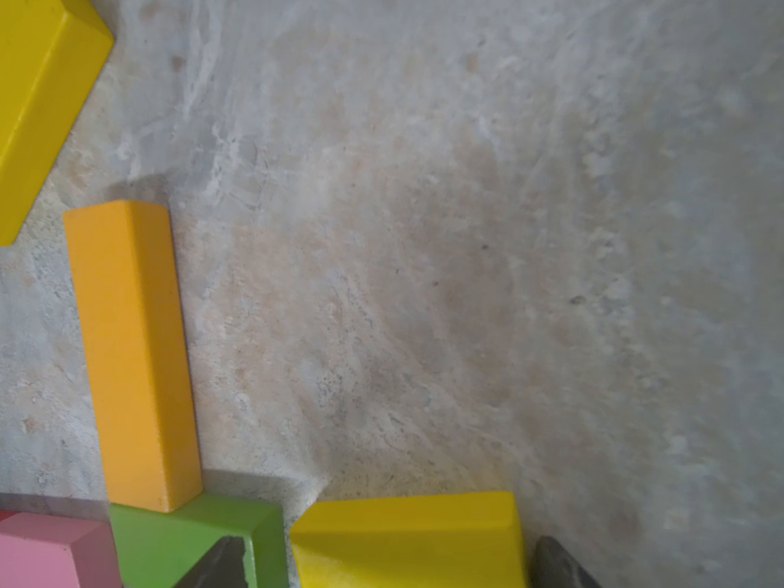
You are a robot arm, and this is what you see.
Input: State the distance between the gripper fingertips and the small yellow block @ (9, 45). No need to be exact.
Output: 18 cm.
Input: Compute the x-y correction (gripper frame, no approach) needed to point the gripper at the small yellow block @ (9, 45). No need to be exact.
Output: Left 12 cm and up 11 cm.
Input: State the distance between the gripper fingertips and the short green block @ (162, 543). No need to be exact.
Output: 8 cm.
